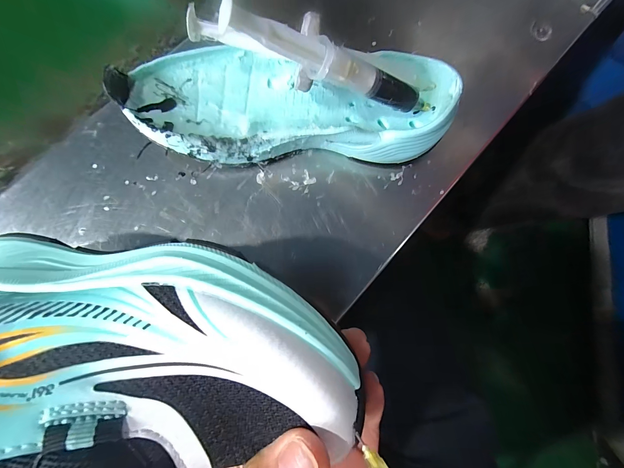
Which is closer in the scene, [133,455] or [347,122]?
[133,455]

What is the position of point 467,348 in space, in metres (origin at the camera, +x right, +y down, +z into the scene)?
(0.602, 0.442, 1.073)

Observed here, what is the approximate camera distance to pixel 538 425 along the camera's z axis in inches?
36.67

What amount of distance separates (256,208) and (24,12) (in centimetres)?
31.8

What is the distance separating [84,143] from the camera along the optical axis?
20.6 cm

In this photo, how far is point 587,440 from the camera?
2.839ft

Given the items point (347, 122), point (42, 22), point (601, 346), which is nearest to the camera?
point (347, 122)

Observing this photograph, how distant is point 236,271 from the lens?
0.344 feet

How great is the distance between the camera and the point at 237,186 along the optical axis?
208 mm

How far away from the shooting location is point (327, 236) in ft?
0.671

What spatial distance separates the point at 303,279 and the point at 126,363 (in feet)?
0.393

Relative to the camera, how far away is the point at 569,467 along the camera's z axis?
0.878 m

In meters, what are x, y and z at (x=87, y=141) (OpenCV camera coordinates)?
(-0.166, -0.069, 0.206)

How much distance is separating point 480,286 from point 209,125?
3.831ft

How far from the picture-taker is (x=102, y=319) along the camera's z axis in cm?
9.7

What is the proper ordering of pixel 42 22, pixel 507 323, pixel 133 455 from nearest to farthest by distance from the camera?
pixel 133 455 → pixel 42 22 → pixel 507 323

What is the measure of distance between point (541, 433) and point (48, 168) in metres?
1.393

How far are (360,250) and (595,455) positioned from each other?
1.254 metres

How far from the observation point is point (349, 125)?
19.8 centimetres

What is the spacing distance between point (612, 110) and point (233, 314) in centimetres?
64.9

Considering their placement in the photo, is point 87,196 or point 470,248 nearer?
point 87,196

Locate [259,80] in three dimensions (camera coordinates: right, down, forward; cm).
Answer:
(-3.9, -11.4, 20.7)

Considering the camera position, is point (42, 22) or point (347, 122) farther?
point (42, 22)
